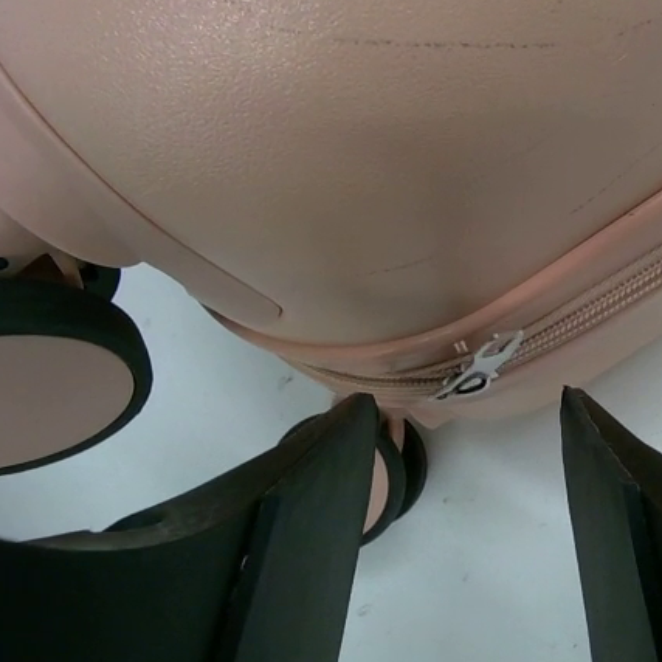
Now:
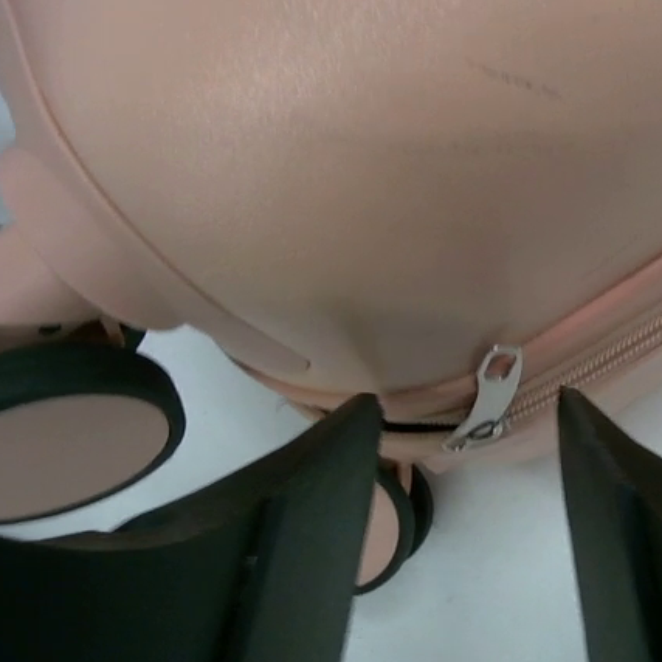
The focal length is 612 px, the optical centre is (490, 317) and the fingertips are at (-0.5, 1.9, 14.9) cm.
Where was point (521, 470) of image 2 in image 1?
[517, 423]
